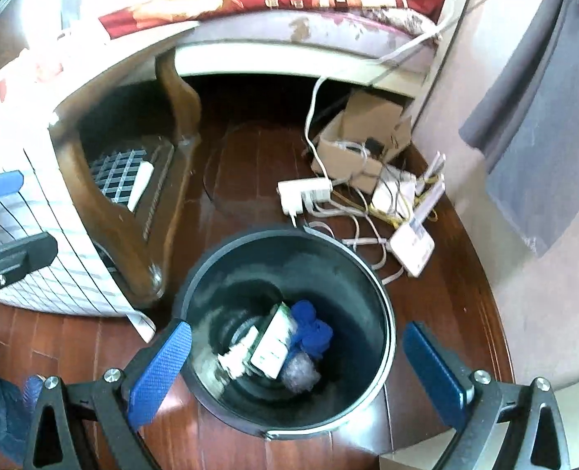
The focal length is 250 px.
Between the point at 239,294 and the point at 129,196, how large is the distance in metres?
0.384

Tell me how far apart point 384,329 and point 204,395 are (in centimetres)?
20.1

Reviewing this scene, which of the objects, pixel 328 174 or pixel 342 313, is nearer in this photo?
pixel 342 313

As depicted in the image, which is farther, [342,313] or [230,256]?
[342,313]

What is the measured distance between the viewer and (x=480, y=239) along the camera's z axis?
21.53 inches

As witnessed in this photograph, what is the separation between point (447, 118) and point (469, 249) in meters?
0.417

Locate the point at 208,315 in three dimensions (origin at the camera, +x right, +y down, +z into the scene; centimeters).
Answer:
(-11.3, 10.9, 32.5)

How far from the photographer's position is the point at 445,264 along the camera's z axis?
2.010 feet

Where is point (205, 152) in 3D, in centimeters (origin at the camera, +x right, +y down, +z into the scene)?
(-27.9, -27.5, 77.9)

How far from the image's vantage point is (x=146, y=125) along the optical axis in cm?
70.5

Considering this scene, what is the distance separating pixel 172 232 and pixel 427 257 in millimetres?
614

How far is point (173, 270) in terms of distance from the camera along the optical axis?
1.718 feet

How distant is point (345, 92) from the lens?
828 mm

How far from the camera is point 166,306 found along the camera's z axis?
0.473 meters

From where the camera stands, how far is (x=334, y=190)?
718 mm

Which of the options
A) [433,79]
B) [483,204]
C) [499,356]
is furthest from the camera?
[433,79]

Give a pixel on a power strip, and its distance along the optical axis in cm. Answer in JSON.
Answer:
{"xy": [303, 193], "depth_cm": 63.2}

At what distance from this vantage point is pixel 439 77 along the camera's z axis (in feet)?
2.040

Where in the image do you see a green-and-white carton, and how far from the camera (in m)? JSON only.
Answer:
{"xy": [272, 343], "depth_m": 0.400}

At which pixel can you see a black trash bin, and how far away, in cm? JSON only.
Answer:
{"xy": [293, 261], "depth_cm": 35.7}

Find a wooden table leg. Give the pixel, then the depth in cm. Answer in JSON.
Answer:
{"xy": [128, 228], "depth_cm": 31.8}

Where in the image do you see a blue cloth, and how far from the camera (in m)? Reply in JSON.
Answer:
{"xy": [312, 331], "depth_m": 0.398}
